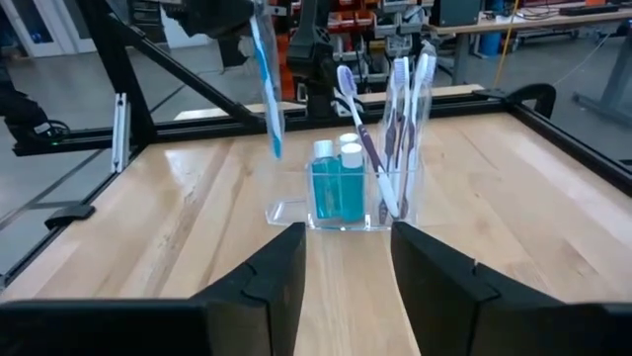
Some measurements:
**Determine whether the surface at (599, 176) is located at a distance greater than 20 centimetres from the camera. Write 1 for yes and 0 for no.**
1

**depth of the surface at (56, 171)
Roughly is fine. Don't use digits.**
Two hundred forty-one centimetres

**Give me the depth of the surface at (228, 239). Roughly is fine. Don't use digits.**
Thirty-eight centimetres

